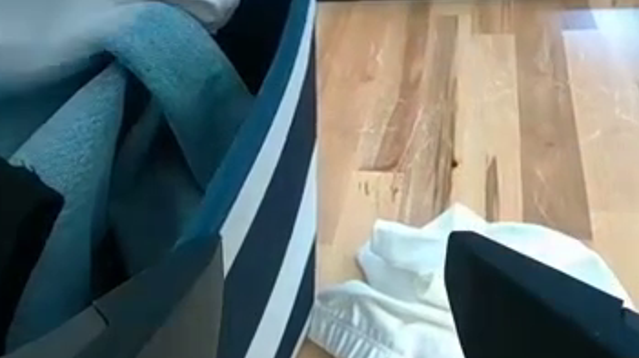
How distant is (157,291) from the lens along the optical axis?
3.11 inches

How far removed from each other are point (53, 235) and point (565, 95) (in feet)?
1.955

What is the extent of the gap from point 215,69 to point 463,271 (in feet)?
0.413

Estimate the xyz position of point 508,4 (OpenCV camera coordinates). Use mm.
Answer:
(261, -244, 837)

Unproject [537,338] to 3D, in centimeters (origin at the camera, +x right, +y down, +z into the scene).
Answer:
(2.7, 2.0, 7.7)

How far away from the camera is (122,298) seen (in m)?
0.077

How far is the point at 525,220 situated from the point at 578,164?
9.4 cm

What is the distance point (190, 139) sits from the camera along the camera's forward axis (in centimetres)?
20.0

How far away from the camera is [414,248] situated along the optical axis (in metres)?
0.451

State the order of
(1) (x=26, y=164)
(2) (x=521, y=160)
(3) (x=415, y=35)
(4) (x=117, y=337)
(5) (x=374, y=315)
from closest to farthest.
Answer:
(4) (x=117, y=337) < (1) (x=26, y=164) < (5) (x=374, y=315) < (2) (x=521, y=160) < (3) (x=415, y=35)

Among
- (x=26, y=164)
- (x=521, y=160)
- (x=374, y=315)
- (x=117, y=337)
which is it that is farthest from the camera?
(x=521, y=160)

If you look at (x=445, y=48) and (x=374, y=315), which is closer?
(x=374, y=315)

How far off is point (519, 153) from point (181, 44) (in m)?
0.457

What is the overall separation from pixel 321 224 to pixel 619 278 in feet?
0.762

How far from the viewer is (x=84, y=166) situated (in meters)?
0.178

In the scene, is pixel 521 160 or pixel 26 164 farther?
pixel 521 160

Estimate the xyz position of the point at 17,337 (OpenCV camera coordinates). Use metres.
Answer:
(-0.084, 0.044, 0.157)

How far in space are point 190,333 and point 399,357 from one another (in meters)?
0.292

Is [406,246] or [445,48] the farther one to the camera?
[445,48]

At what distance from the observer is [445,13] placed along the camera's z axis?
0.827 m

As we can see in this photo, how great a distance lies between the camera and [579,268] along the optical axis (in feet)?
1.466

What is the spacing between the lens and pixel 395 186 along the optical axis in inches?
21.79

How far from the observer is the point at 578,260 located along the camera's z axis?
0.453 meters
